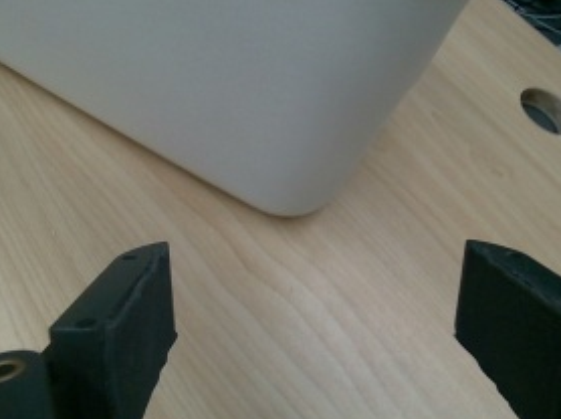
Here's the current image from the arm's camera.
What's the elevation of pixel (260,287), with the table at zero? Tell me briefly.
Its height is 0.0 cm.

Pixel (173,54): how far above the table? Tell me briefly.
It's 8.3 cm up.

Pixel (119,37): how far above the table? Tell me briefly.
Its height is 7.6 cm.

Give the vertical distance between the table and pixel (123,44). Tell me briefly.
Its height is 7.4 cm.

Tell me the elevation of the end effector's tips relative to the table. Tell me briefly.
The drop is 10.6 cm.

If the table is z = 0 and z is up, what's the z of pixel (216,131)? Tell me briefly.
Its height is 5.3 cm.

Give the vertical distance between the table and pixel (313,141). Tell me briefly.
Its height is 7.3 cm.

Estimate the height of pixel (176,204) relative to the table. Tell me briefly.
Its height is 0.0 cm.

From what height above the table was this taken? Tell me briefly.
It's 20.4 cm up.

